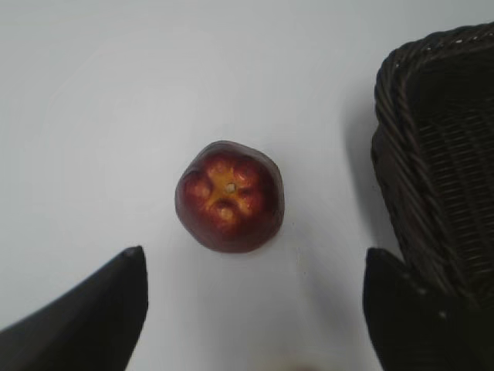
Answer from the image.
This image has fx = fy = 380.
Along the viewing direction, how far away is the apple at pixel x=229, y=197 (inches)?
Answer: Around 8.9 inches.
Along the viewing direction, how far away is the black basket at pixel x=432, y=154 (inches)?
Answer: Around 12.6 inches.
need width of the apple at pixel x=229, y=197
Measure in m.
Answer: Around 0.064 meters.
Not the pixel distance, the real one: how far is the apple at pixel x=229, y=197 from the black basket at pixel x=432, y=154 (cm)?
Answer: Around 19.2 centimeters.
